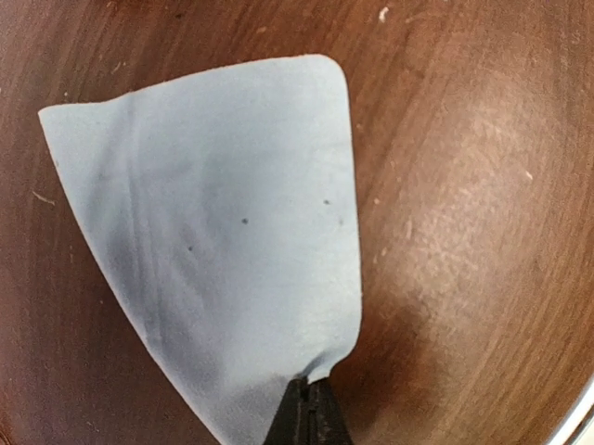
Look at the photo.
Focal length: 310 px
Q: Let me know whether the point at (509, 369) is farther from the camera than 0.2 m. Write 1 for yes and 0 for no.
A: 0
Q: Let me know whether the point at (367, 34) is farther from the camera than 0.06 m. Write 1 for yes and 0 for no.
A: 1
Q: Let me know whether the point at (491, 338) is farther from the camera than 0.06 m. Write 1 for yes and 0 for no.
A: 1
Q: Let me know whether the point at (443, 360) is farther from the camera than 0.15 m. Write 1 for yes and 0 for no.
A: 0
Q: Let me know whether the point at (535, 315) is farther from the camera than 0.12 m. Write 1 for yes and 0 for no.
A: 0
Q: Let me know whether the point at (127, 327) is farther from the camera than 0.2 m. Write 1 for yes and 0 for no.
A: 0
